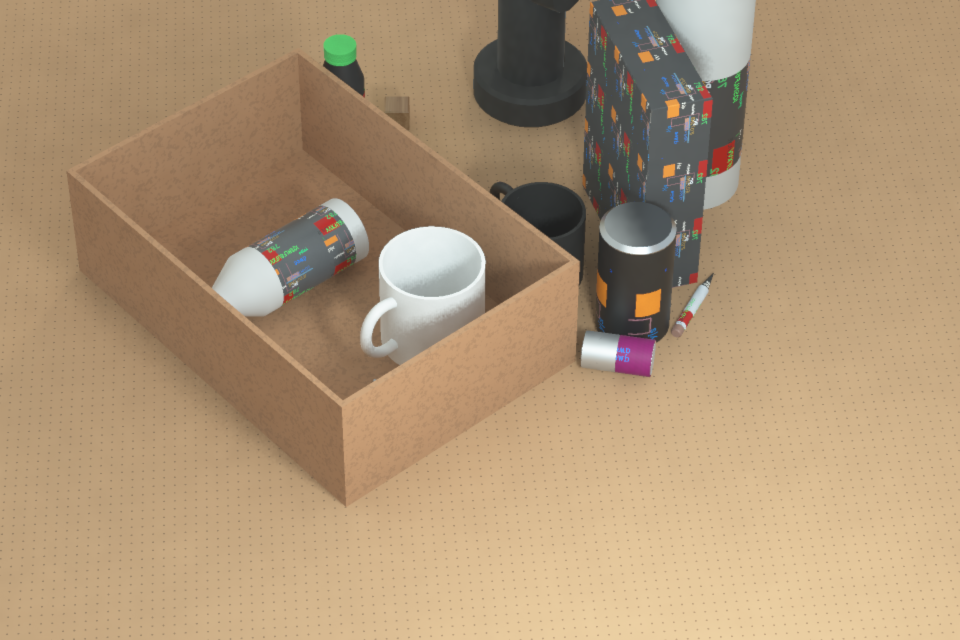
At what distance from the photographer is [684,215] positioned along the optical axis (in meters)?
2.42

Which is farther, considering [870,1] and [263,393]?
[870,1]

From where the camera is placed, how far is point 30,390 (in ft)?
7.84

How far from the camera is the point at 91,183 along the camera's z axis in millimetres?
2437

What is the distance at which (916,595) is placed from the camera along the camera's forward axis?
223.1cm

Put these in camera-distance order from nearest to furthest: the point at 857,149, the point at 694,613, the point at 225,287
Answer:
the point at 694,613
the point at 225,287
the point at 857,149

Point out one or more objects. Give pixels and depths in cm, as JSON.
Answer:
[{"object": "block", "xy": [398, 110], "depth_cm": 262.3}, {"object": "box", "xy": [646, 122], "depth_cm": 234.6}]

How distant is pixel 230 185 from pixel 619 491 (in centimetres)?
51.2

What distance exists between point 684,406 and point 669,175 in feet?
0.66

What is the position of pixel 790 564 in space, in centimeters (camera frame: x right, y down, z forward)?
(25.4, 20.0, 225.4)

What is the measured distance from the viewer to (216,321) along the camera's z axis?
232.0 centimetres

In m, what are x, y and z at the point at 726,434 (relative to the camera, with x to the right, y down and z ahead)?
(0.211, 0.098, 2.357)

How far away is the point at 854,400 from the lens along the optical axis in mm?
2386

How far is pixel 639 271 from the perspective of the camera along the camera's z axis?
7.738ft

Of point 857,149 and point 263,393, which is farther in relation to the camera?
point 857,149

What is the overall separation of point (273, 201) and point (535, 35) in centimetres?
29.1

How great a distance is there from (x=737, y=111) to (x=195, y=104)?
1.604ft

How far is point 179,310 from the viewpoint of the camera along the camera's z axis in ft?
7.77
